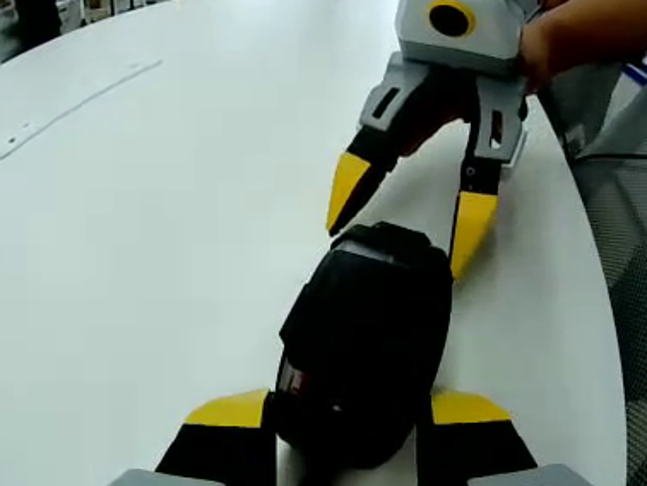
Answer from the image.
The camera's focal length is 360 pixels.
<question>Give me the depth of the spot at pixel (391,93).
A) 119 mm
B) 213 mm</question>
<answer>B</answer>
<question>what's the real distance the spot at pixel (480,88) to the spot at pixel (524,194)
A) 117 mm
B) 79 mm</question>
<answer>A</answer>
<question>Between the spot at pixel (341,118) and the spot at pixel (425,139), what's the distance?
A) 35 mm
B) 66 mm
C) 236 mm
D) 125 mm</question>
<answer>D</answer>
<question>Given the spot at pixel (425,139) and the spot at pixel (534,444), return the one closer to the camera.
A) the spot at pixel (534,444)
B) the spot at pixel (425,139)</question>
<answer>A</answer>
<question>Along the viewing direction, how far away is the spot at pixel (160,296)?
A) 95 mm
B) 191 mm
C) 48 mm
D) 24 mm</question>
<answer>B</answer>
